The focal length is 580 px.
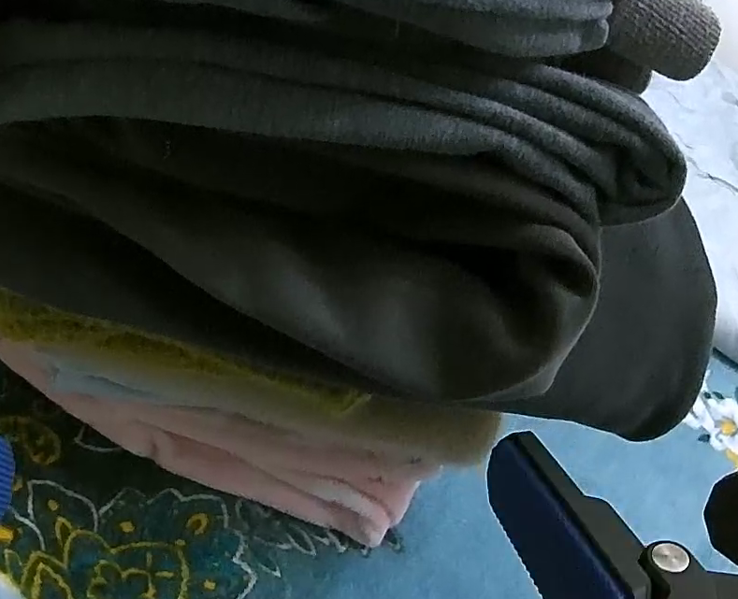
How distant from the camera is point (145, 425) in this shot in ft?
0.987

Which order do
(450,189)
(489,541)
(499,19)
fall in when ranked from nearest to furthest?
(499,19), (450,189), (489,541)

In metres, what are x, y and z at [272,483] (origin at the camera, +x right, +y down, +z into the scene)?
(-0.050, 0.103, 0.307)

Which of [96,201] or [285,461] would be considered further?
[285,461]

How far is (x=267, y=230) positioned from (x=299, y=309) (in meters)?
0.025

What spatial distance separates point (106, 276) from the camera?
17.3 cm

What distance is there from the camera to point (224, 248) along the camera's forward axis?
0.164 meters

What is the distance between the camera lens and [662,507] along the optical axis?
396 millimetres

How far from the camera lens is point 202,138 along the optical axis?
0.498ft

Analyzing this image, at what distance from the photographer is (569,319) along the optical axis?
0.487 feet

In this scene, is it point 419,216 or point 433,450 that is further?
point 433,450

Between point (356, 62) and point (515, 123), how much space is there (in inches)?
1.67

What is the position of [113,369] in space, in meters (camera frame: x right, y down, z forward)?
(-0.126, 0.037, 0.266)

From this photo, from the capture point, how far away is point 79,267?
0.563 ft

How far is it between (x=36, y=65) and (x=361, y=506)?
26.4 cm

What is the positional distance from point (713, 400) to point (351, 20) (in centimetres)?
53.3

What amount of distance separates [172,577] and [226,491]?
60 millimetres

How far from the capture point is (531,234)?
0.150 m

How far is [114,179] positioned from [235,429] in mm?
175

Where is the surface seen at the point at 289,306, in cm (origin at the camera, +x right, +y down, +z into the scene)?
(-2.3, 0.2, 16.3)

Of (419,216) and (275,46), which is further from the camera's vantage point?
(419,216)

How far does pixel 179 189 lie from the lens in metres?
0.164

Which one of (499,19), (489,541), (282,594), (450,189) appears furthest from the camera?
(489,541)
